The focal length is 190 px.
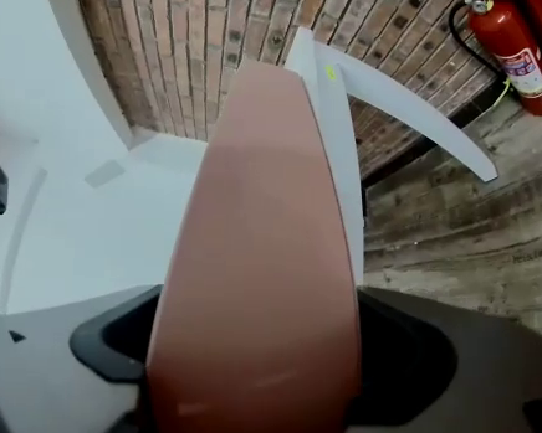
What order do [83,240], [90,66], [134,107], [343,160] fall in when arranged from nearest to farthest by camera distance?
[343,160] < [90,66] < [134,107] < [83,240]

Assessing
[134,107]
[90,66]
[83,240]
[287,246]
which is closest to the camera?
[287,246]

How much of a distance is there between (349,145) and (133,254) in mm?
1041

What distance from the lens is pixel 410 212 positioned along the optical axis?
81.3cm

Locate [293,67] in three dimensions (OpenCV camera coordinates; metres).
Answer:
(0.045, -0.244, 0.259)

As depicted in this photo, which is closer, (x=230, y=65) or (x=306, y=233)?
(x=306, y=233)

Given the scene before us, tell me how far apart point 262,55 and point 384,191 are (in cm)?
91.3

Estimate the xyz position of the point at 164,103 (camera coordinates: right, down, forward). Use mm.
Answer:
(-466, -504, 671)

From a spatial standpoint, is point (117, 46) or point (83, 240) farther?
point (83, 240)

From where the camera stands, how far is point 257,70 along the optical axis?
137 millimetres

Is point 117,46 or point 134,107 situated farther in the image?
point 134,107

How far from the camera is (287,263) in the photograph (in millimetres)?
84

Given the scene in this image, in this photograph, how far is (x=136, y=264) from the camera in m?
0.81

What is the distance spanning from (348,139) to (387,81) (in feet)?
0.77

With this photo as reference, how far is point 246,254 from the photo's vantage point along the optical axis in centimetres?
8.2

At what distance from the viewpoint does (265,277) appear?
79 millimetres

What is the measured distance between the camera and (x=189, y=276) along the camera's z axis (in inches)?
2.83

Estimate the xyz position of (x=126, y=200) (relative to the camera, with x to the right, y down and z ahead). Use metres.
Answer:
(-0.797, -0.076, 0.862)

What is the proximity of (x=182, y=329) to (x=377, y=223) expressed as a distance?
3.764ft

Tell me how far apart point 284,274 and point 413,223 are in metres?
0.97

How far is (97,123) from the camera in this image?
583 millimetres

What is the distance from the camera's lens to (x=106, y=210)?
2.694 ft

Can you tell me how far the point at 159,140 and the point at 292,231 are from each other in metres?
1.08
